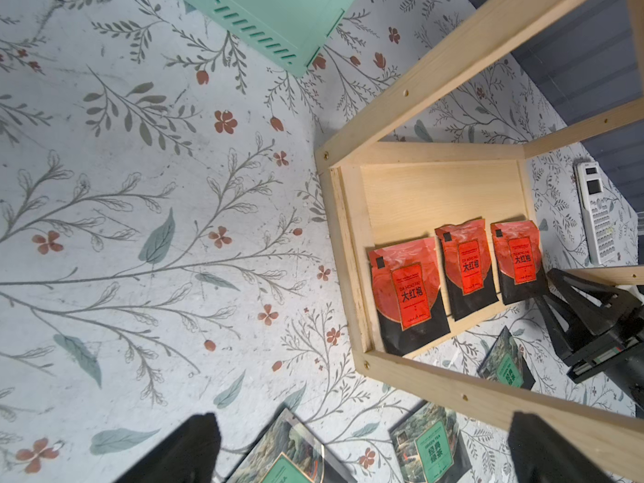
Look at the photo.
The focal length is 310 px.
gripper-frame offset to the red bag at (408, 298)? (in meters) The gripper should go 0.042 meters right, 0.068 meters down and 0.163 meters forward.
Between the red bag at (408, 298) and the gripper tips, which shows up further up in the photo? The red bag at (408, 298) is further up in the photo.
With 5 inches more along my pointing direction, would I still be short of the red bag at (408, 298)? yep
